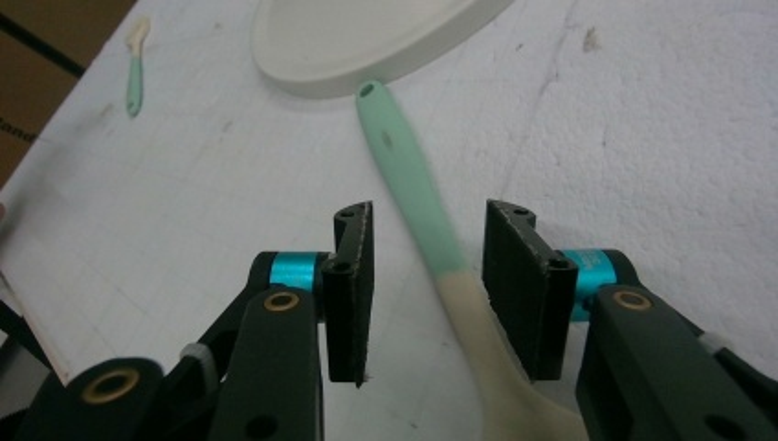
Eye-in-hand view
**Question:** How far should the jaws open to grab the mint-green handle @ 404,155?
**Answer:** Looks like 1.7 centimeters.

